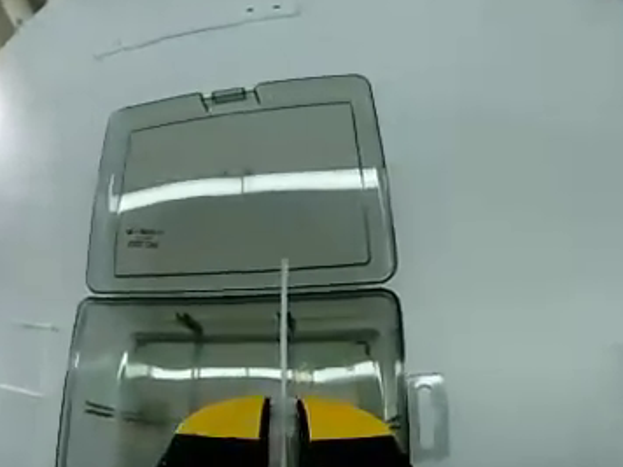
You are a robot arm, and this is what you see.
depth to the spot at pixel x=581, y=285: 196 mm.
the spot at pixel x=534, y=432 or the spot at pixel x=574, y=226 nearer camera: The spot at pixel x=534, y=432.
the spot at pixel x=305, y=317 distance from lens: 184 mm.
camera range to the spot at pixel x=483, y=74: 314 mm.
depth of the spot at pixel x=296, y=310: 177 mm.
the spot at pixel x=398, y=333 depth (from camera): 150 mm.
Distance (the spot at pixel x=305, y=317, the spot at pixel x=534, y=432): 148 mm.
